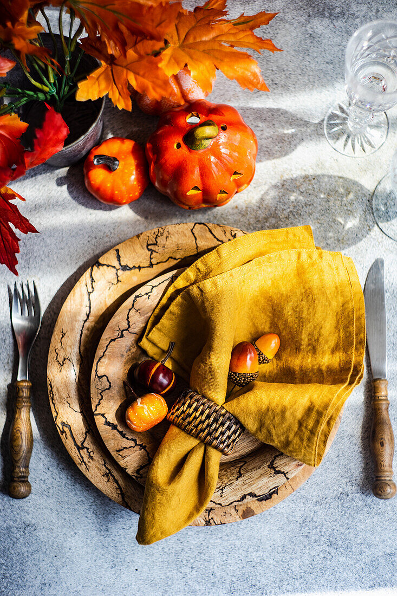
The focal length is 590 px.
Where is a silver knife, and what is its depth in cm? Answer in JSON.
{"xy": [378, 382], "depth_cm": 58.9}
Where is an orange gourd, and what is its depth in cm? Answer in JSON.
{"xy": [202, 154], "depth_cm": 52.8}
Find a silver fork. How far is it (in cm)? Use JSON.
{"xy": [23, 385], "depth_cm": 57.6}
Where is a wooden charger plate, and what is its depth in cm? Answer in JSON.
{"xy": [88, 337], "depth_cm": 56.1}
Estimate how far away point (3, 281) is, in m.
0.603
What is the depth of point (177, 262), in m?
0.567
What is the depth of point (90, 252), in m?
0.604
